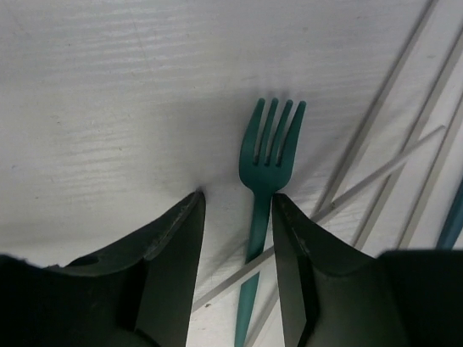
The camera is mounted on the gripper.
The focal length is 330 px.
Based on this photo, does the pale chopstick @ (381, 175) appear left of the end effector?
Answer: No.
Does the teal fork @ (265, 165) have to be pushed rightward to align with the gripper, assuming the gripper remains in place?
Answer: No.
